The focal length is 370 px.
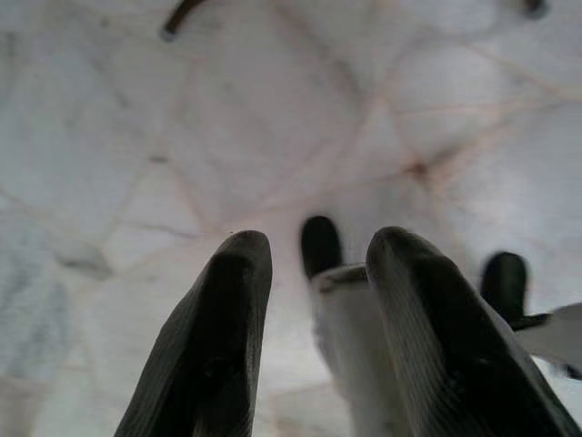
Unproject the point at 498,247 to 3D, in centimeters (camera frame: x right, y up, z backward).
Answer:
(34.1, -4.3, -62.0)

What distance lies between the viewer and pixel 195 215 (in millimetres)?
674

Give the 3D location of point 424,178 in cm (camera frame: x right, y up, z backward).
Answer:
(21.9, 7.2, -63.1)

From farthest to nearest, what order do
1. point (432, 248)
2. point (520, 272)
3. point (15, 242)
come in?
point (15, 242) > point (520, 272) > point (432, 248)

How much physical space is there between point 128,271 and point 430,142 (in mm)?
595

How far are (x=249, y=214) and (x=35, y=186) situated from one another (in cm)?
50.2

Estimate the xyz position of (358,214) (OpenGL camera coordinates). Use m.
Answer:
(0.109, 0.012, -0.642)

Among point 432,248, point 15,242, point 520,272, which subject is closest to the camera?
point 432,248

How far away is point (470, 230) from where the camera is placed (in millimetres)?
624

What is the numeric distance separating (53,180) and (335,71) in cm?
62.8

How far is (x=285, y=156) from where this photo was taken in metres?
0.655

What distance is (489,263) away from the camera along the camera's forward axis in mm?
622

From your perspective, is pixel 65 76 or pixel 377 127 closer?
pixel 377 127

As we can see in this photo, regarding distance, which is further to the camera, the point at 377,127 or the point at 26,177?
the point at 26,177

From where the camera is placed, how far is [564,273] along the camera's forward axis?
0.610m

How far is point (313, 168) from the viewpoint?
2.132 ft

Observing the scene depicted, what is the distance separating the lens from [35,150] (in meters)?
0.807

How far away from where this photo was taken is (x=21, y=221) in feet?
2.577

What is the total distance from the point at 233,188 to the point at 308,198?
137 millimetres

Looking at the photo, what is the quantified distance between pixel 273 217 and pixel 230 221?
7.8cm

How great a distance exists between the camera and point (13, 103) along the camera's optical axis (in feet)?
2.707

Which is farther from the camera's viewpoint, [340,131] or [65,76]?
[65,76]

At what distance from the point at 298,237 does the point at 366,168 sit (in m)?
0.166
